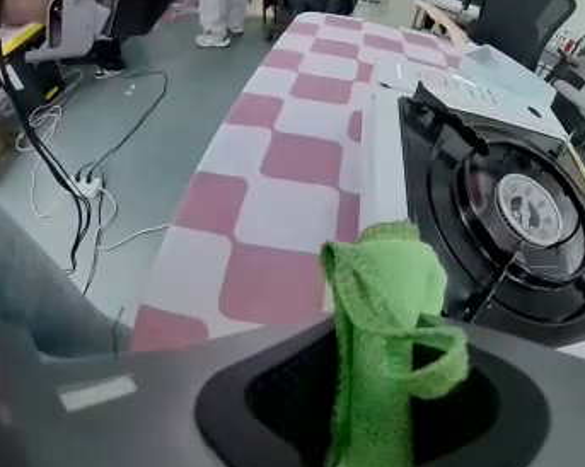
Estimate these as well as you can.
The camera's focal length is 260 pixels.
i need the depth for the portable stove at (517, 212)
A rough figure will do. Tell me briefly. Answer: Around 147 mm.
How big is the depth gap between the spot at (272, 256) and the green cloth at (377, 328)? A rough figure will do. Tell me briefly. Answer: 157 mm.
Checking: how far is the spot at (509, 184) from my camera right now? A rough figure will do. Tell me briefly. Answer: It's roughly 153 mm from the lens.
